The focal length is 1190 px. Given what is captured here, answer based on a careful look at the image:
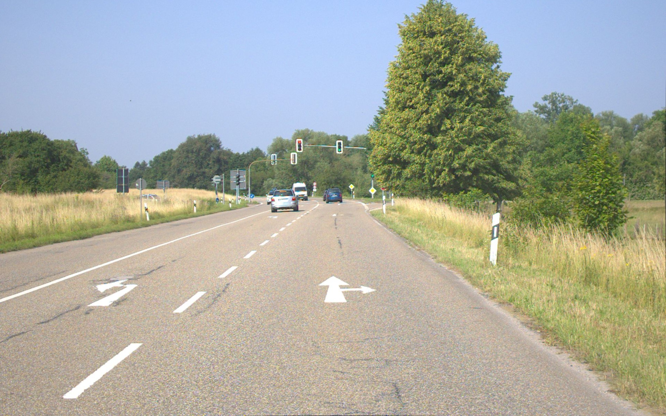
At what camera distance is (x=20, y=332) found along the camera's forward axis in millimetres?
12581

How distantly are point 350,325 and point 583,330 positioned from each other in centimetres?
267

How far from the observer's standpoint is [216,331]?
12.6m

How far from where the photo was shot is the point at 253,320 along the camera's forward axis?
13772mm

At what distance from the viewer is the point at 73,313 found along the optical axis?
14526 millimetres

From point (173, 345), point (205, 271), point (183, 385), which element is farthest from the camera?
point (205, 271)

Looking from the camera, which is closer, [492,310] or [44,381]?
[44,381]

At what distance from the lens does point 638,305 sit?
52.4 feet

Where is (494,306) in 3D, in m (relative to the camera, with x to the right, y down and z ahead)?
(2.08, 1.30, 15.05)

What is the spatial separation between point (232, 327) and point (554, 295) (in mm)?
4743

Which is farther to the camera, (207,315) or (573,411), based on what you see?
(207,315)

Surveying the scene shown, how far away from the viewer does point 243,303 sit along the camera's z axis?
1565 centimetres

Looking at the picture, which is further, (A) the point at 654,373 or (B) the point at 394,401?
(A) the point at 654,373

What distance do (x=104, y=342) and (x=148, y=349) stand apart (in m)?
0.77

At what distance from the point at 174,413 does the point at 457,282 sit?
1115 centimetres

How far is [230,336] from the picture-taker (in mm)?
12212

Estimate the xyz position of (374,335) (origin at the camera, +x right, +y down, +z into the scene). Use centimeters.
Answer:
(45, 134, 1222)

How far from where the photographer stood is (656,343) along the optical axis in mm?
11233

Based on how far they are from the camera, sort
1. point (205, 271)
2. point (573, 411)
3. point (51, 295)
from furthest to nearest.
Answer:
point (205, 271) → point (51, 295) → point (573, 411)

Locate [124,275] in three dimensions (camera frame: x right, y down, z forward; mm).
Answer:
(-3626, 1250, 20866)

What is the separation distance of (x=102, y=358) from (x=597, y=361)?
434cm

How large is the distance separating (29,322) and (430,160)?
206 feet

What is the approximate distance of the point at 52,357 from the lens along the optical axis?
10.6 m
